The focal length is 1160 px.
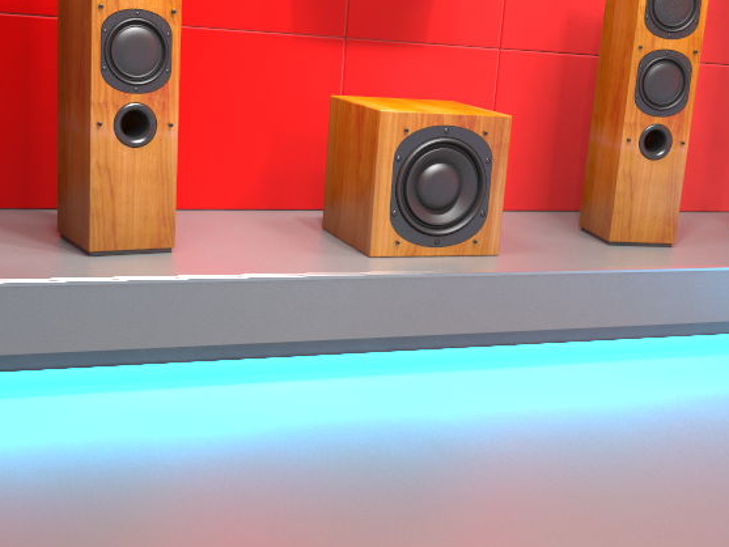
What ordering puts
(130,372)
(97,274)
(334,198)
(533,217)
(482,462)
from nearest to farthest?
(482,462) < (97,274) < (130,372) < (334,198) < (533,217)

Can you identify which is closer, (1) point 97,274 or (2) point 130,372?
(1) point 97,274

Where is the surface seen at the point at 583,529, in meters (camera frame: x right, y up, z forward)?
(0.38, -0.45, 1.99)

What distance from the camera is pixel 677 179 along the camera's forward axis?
3227 millimetres

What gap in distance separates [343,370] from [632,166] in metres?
1.04

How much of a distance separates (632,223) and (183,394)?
4.59ft

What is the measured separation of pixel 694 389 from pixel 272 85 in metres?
1.43

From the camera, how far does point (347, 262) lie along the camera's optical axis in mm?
2789

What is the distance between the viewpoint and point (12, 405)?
241cm

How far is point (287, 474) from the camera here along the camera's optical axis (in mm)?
2151

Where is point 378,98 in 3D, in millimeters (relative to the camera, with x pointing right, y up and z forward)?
(40, 462, 3092)

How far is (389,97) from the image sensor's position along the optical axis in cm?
344

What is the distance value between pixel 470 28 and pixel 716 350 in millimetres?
1193

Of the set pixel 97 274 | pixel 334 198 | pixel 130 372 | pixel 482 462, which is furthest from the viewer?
pixel 334 198

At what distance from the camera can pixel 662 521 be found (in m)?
2.04

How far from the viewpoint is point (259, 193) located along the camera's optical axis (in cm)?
336

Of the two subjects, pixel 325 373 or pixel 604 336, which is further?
pixel 604 336

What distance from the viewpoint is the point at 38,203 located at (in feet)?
10.3

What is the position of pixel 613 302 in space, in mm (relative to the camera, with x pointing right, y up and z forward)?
(637, -75, 2941)

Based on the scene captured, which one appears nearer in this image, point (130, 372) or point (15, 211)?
point (130, 372)

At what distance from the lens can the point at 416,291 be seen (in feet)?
8.94

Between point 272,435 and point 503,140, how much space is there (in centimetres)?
102

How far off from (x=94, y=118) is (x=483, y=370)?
1.09 m
